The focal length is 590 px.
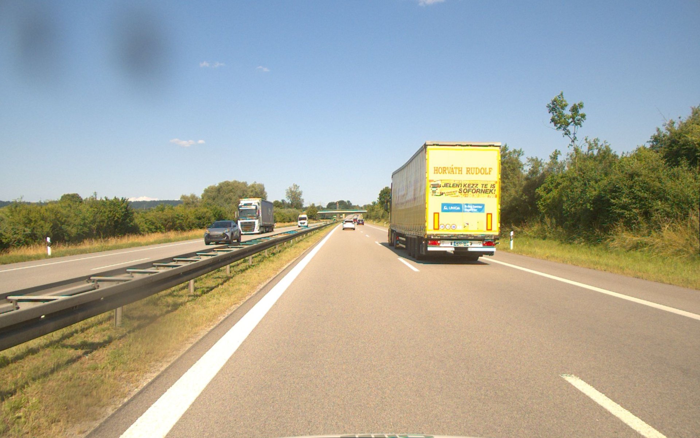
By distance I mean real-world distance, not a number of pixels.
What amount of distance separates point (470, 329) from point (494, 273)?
905 centimetres

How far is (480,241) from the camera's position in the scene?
2056 centimetres

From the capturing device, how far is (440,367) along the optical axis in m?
6.12

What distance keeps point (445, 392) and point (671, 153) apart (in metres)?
27.6

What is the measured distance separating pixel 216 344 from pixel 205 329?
1107mm

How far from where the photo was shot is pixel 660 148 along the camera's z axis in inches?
1178

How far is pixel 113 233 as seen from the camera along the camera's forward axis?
64.2 m

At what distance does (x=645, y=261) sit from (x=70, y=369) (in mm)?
20557

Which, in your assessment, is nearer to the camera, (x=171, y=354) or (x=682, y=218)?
(x=171, y=354)

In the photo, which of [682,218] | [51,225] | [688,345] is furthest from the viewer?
[51,225]

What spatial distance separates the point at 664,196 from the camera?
2387 centimetres

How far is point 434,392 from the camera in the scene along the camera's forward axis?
5.31 meters

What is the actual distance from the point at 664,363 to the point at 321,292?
728 centimetres

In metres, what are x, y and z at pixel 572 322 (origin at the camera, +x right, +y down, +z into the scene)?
(3.30, 1.54, 8.96)

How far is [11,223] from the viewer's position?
47.7 m

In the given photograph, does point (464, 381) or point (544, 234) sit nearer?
point (464, 381)

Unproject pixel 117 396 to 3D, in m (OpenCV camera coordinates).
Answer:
(-2.08, 1.50, 5.13)

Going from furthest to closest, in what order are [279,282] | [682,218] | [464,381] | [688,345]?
[682,218] > [279,282] > [688,345] > [464,381]

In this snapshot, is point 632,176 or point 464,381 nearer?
point 464,381

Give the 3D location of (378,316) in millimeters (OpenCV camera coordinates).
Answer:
(367, 1541, 9451)

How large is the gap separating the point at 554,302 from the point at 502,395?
6.46 m

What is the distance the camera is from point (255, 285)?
1361cm

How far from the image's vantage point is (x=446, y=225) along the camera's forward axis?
62.0ft
